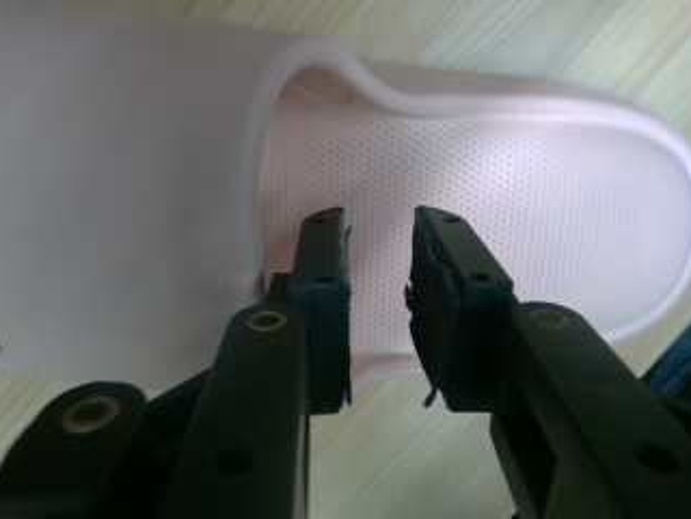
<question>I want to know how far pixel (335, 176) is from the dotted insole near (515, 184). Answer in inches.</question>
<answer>About 2.5 inches</answer>
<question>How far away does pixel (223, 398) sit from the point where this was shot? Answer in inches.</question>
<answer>About 2.4 inches</answer>
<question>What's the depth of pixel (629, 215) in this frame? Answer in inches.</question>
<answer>About 6.7 inches</answer>
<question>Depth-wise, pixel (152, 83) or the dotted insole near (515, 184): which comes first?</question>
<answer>Pixel (152, 83)</answer>
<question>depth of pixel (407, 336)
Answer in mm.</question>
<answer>About 166 millimeters</answer>
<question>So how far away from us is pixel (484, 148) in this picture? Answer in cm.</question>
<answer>About 15.2 centimeters</answer>
